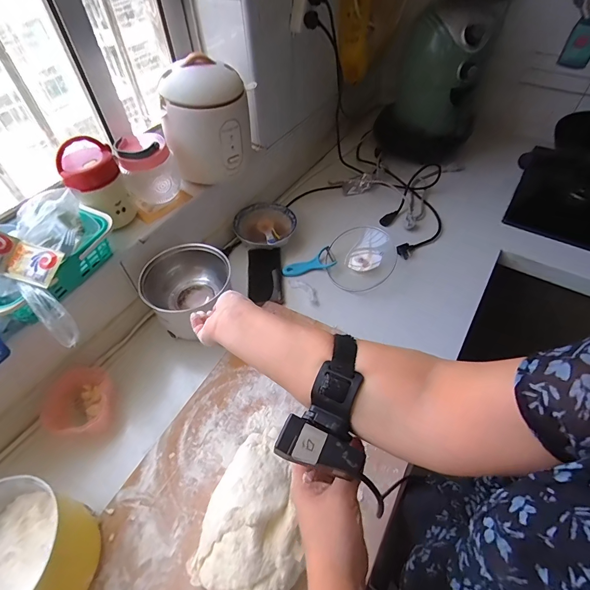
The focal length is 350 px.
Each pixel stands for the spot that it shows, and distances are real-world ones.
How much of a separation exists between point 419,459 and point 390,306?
552 mm

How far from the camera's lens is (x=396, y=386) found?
274mm

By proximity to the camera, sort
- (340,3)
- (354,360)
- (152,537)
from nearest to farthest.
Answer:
1. (354,360)
2. (152,537)
3. (340,3)

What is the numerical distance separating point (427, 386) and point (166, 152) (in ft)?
2.08

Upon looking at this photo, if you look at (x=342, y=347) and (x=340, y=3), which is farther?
(x=340, y=3)

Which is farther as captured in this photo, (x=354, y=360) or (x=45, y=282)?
(x=45, y=282)

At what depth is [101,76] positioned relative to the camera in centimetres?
62.5

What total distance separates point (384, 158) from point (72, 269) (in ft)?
2.94

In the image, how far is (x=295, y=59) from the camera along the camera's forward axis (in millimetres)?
840

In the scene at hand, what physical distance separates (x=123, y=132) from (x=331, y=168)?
569 millimetres

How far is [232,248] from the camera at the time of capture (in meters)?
0.88

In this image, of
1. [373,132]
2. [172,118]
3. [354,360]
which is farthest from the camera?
[373,132]

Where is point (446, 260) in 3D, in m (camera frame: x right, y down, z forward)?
(0.378, -0.086, 0.885)

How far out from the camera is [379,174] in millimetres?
1038

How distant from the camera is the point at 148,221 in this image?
738 mm

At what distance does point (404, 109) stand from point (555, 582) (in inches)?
45.54

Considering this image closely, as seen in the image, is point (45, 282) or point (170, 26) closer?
point (45, 282)

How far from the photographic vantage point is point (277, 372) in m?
0.33

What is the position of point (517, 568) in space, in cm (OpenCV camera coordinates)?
(12.6, 15.5, 20.1)

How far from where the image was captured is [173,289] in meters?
0.71

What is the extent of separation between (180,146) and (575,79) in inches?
51.24

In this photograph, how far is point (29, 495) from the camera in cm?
47.7

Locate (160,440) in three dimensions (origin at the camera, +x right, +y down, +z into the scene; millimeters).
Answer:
(-219, 236, 578)
